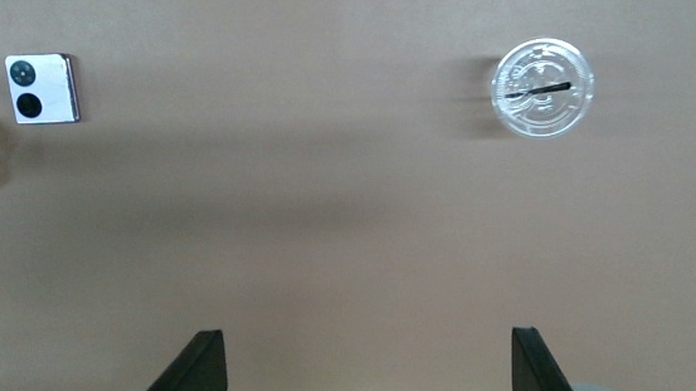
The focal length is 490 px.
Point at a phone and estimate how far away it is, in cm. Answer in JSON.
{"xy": [42, 89], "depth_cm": 60.7}
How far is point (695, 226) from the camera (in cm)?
64.2
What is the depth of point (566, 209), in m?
0.64
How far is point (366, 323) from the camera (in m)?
0.68
